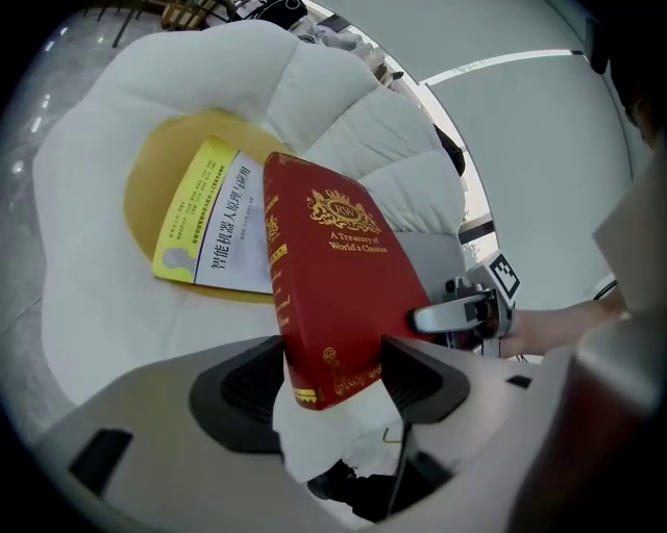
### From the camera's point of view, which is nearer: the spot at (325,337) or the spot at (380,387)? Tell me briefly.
Looks like the spot at (325,337).

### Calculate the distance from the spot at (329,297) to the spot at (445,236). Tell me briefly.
About 38.9 cm, straight-line.

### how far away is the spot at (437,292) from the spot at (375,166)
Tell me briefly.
Just about 33.5 cm.

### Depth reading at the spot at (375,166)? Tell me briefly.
33.5 cm.

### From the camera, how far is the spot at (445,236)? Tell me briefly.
Roughly 34.5 cm.

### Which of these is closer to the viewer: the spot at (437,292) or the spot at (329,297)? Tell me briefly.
the spot at (329,297)

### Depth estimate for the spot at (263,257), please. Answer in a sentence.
It's about 20.0 cm away.

